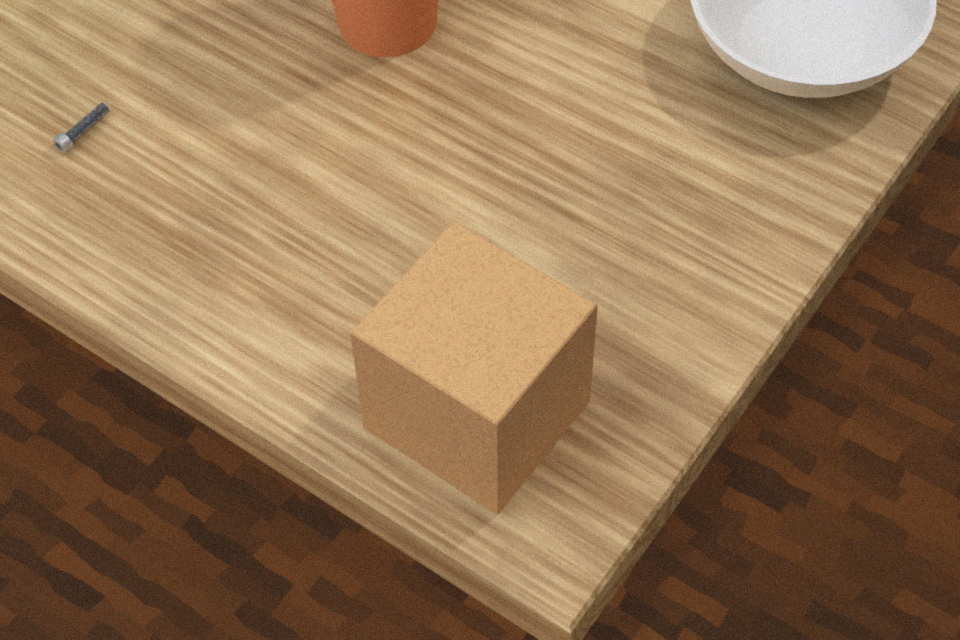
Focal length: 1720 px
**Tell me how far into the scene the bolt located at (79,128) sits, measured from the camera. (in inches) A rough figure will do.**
approximately 33 in

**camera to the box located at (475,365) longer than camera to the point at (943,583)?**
no

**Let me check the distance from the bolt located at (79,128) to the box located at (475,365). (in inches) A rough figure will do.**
approximately 11 in

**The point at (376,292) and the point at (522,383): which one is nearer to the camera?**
the point at (522,383)

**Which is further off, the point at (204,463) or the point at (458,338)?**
the point at (204,463)

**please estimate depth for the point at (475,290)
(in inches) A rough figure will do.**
approximately 27 in

